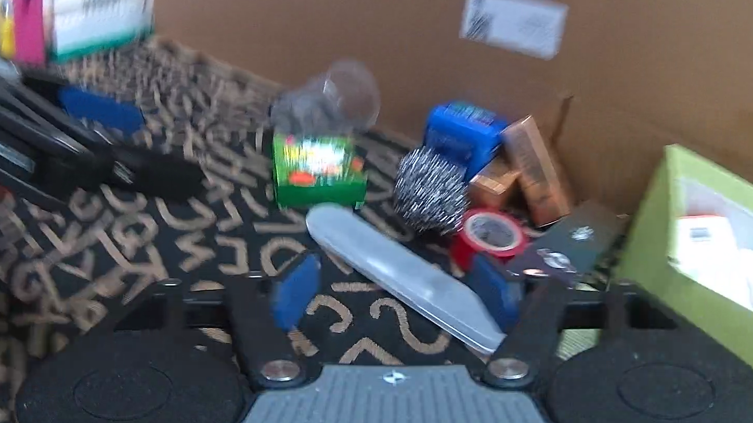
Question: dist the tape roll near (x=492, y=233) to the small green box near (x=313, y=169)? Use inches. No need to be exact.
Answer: 5

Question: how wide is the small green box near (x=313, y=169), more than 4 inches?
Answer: No.

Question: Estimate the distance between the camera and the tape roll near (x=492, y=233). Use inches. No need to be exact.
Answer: 9

